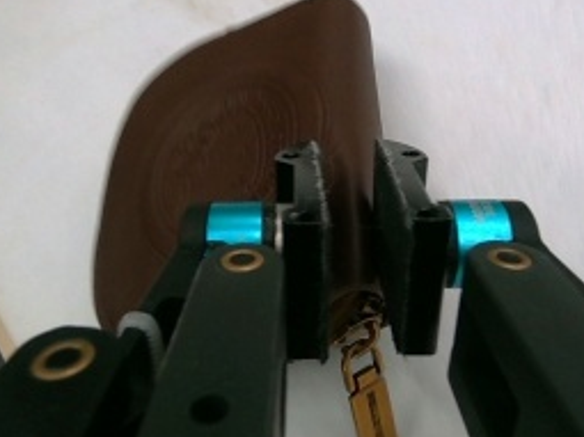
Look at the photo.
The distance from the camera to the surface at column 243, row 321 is 6.1 cm.
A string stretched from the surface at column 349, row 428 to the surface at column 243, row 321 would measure 7.3 cm.
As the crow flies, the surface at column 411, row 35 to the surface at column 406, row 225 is 10.9 cm.
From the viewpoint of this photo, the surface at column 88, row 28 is 24.8 cm away.
